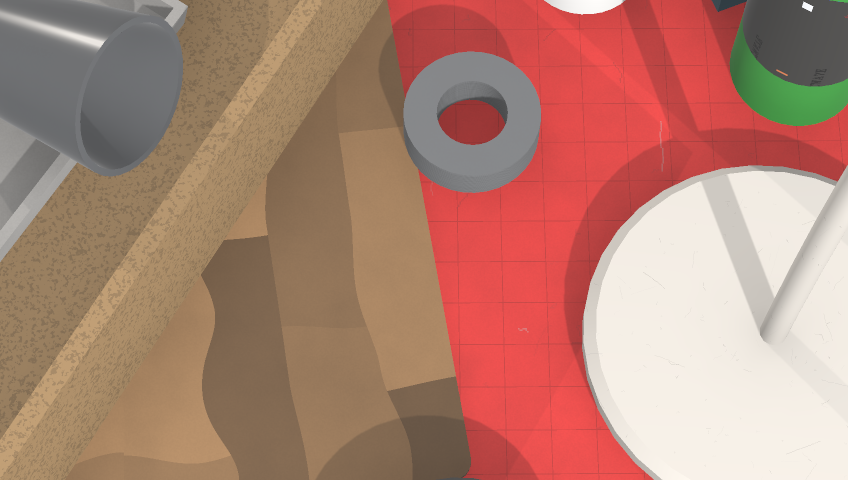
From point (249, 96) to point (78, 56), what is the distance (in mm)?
81

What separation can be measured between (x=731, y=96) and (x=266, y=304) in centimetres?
23.6

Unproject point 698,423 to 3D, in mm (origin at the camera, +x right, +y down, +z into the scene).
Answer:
(116, 78, 829)

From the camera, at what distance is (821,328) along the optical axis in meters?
0.845

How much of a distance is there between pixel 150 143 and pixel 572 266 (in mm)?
195

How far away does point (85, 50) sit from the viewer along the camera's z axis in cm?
77.3

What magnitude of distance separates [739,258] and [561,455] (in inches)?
4.59

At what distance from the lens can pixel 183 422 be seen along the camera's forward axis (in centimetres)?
84.5

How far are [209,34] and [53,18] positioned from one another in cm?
13.5

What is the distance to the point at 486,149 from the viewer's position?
34.41 inches

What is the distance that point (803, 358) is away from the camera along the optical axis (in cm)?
84.0

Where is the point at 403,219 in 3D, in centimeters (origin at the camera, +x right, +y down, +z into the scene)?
(-0.9, -0.9, 88.2)

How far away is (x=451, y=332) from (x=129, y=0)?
0.690 feet

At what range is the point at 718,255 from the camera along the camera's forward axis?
858 mm

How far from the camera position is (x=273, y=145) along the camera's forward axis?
87.7cm

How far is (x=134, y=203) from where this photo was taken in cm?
88.3

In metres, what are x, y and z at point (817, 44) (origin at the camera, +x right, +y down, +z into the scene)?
(0.167, -0.083, 0.831)

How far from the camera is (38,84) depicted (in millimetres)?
782
